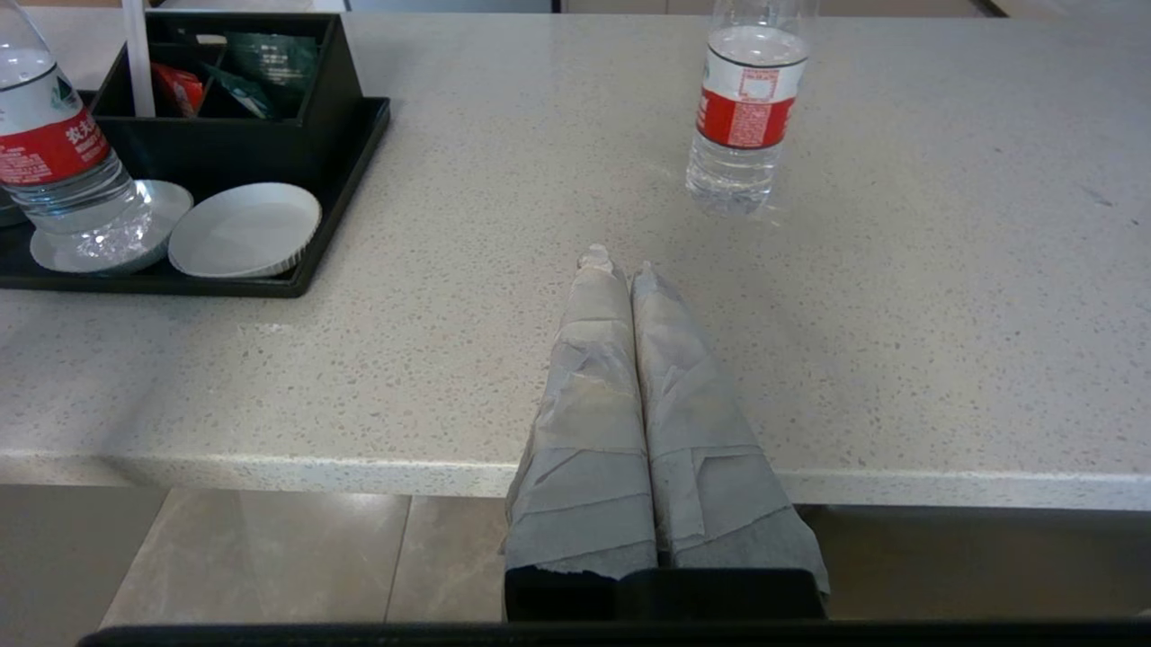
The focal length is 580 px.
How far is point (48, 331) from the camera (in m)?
0.37
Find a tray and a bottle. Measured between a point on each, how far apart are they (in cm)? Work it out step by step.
Tray: pixel (342, 167), depth ≈ 47.7 cm
Bottle: pixel (757, 37), depth ≈ 36.2 cm
Offset across the image ≈ 31.3 cm
Depth offset = 47.7 - 36.2 = 11.5 cm
Distance = √(offset across the image² + depth offset²) = √(31.3² + 11.5²) = 33.3 cm
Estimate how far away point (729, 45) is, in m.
0.37
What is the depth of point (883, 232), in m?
0.43
